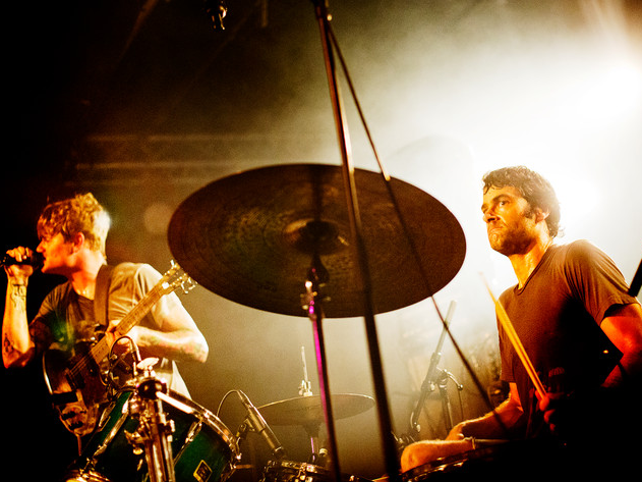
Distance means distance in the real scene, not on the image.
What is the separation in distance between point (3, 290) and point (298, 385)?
9.93 feet

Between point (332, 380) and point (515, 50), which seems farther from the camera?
point (332, 380)

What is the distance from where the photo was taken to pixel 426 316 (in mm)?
5714

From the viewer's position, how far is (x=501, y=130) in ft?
16.2

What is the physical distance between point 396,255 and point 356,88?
3.97 m

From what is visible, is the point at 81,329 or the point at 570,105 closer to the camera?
the point at 81,329

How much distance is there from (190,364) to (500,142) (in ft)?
12.8

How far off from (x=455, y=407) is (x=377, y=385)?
15.5 feet

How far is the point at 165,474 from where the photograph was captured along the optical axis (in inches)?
79.1

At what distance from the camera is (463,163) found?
207 inches

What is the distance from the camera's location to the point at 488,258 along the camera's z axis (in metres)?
5.22

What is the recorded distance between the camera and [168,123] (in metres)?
5.34

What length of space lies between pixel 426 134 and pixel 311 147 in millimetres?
1329

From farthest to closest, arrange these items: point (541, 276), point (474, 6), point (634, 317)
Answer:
point (474, 6), point (541, 276), point (634, 317)

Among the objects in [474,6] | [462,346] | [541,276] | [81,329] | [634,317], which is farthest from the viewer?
[462,346]

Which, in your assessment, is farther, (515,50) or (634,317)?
(515,50)

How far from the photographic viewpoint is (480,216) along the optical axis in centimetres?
530

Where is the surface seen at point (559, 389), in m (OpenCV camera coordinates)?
(1.00, 0.62, 2.00)

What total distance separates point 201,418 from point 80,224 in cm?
254

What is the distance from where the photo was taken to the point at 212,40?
4.76 m

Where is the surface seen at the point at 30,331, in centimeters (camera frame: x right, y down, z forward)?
(-250, 78, 396)

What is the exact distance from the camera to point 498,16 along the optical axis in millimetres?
4437

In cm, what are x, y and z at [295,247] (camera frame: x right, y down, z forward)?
(-9, 2, 170)
